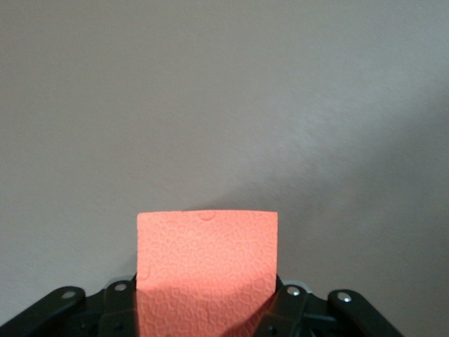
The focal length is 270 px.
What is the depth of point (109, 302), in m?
0.103
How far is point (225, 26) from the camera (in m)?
0.221
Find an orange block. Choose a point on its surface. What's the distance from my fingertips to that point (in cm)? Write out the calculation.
Where the fingertips would meet: at (209, 274), depth ≈ 16.4 cm
Orange block: at (206, 262), depth ≈ 11.2 cm
Ahead = object depth − fingertip depth = 11.2 − 16.4 = -5.2 cm
Right of the fingertips ≈ 0.2 cm
Down from the fingertips ≈ -2.5 cm
Distance = √(ahead² + right² + down²) = √((-5.2)² + 0.2² + (-2.5)²) = 5.8 cm
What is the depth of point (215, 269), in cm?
11.2
